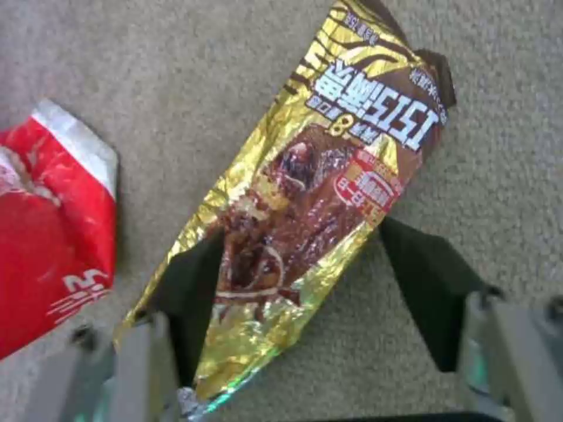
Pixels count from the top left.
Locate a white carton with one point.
white carton not visible

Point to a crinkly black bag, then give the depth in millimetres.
no crinkly black bag in this image

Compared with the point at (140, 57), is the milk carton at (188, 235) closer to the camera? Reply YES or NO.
milk carton not found

